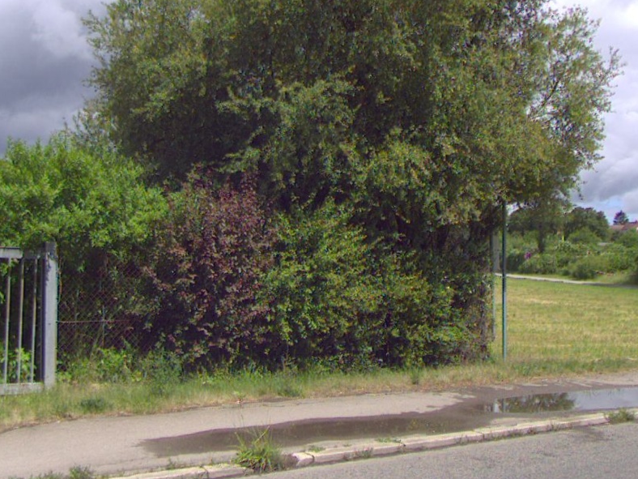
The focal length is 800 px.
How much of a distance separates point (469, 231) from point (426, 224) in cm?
194

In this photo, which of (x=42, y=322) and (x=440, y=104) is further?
(x=440, y=104)

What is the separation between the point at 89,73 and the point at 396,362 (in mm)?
7057

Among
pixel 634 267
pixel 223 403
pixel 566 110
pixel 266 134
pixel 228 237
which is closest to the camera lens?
pixel 223 403

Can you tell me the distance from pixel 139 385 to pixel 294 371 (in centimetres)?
239

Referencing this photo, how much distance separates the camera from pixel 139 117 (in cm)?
1340

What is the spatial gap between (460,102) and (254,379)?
5325 mm

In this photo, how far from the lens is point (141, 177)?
12.8m

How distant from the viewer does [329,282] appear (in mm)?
10534

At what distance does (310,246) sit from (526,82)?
5.50 meters

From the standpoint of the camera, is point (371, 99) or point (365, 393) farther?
point (371, 99)

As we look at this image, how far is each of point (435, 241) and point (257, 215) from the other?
15.6 feet

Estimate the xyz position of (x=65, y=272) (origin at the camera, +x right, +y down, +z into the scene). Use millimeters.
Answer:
(-3316, 417, 10102)

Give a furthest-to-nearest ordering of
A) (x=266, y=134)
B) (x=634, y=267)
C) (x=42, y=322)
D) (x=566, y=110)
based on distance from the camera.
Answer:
(x=634, y=267)
(x=566, y=110)
(x=266, y=134)
(x=42, y=322)

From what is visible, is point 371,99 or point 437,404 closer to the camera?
point 437,404

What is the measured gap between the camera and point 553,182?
1391cm

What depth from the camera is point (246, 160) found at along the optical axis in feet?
37.7

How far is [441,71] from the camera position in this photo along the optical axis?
11.8 m

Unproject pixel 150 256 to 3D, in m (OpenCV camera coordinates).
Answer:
(-2.23, 0.22, 10.32)

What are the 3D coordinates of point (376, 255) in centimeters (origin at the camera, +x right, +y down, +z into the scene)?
(79, 23, 1172)

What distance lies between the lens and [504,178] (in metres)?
13.3

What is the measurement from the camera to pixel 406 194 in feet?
39.4

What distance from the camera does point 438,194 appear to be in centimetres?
1165
